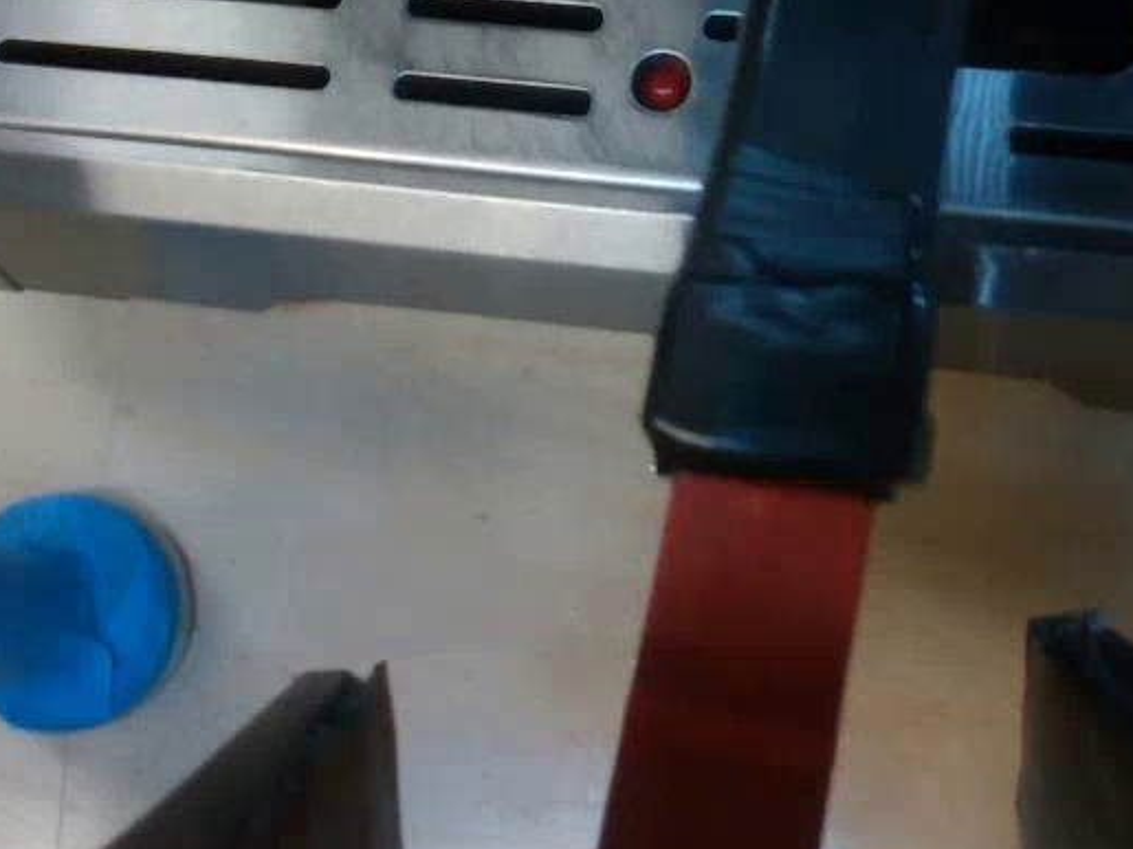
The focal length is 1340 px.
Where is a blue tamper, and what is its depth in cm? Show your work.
Position in the image: (53, 612)
Endpoints: (73, 493), (73, 731)
Apparent size = 731 - 493 = 238 px
True size: about 4.9 cm
Distance from the camera = focal length * true size / apparent size = 1340 * 4.9 / 238 = 27.6 cm
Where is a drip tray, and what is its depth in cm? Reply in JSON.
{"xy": [282, 174], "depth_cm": 24.6}
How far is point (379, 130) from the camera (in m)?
0.243
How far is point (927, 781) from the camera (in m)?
0.272
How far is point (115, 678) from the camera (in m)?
0.278
